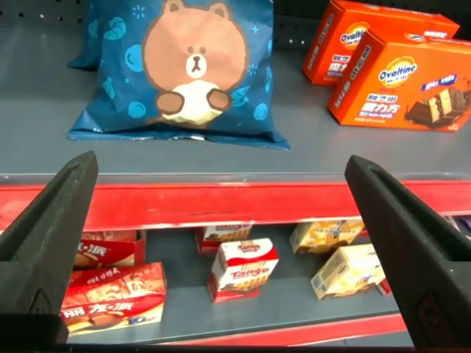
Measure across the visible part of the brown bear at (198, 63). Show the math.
Real span ≈ 8.7 cm
Edges: (142, 58), (246, 69)
Apparent span = √((246 - 142)² + (69 - 58)²) = 105 px
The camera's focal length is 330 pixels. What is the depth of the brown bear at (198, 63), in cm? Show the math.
Distance = focal length × real span / apparent span = 330 × 8.7 / 105 = 27.3 cm
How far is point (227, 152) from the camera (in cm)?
32.0
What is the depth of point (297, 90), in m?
0.445
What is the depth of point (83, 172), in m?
0.110
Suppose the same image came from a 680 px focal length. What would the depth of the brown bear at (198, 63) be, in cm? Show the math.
Distance = focal length × real span / apparent span = 680 × 8.7 / 105 = 56.3 cm
